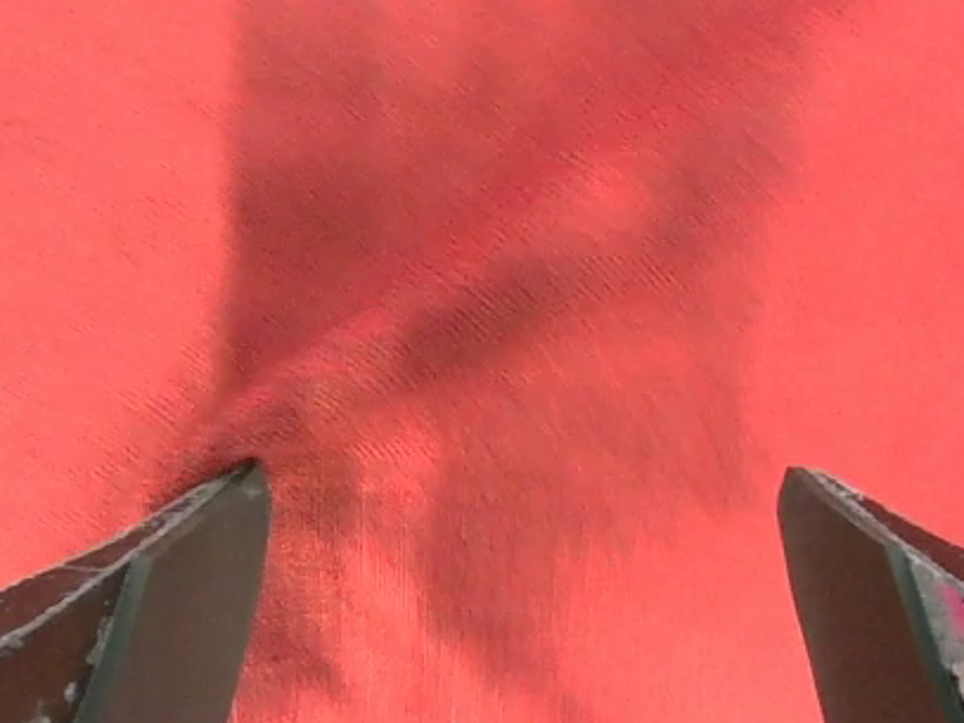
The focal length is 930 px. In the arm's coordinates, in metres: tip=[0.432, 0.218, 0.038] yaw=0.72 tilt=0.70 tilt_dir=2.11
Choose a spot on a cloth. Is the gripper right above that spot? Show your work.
Cloth: pixel (524, 169)
Spot straight below the gripper: (507, 461)
Offset right in the image ~ 0.004 m
Offset up in the image ~ 0.051 m
Image right, in the arm's axes = (cos(yaw), sin(yaw)) = (cos(0.72), sin(0.72)) = (0.752, 0.659)
Image up, in the arm's axes = (-sin(yaw), cos(yaw)) = (-0.659, 0.752)
Move = offset right * image right + offset up * image up = 0.004 * (0.752, 0.659) + 0.051 * (-0.659, 0.752) = (-0.031, 0.041) m
Target = tip + move = (0.432, 0.218) + (-0.031, 0.041) = (0.401, 0.259) m
Distance to move = sqrt((-0.031)**2 + 0.041**2) = 0.051 m
Lined up (within 0.02 m)? 0.051 >= 0.02, so no
